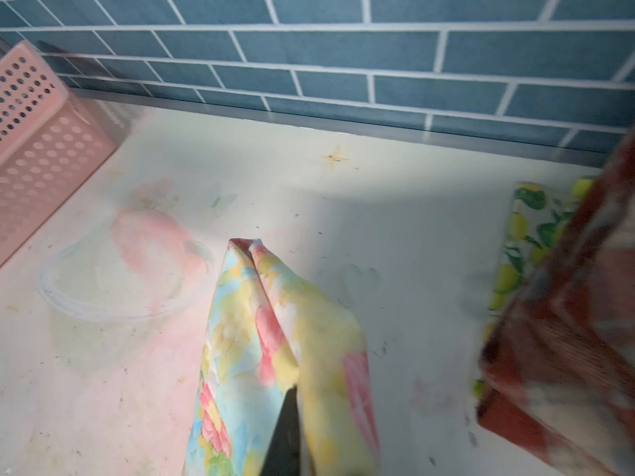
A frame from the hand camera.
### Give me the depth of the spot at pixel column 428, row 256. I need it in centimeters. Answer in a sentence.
The image puts the spot at pixel column 428, row 256 at a depth of 24.8 cm.

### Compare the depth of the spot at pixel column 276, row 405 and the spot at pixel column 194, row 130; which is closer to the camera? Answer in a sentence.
Of the spot at pixel column 194, row 130 and the spot at pixel column 276, row 405, the one nearer the lens is the spot at pixel column 276, row 405.

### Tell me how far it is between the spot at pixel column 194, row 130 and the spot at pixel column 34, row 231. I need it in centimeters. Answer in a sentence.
The actual distance between the spot at pixel column 194, row 130 and the spot at pixel column 34, row 231 is close to 28.1 cm.

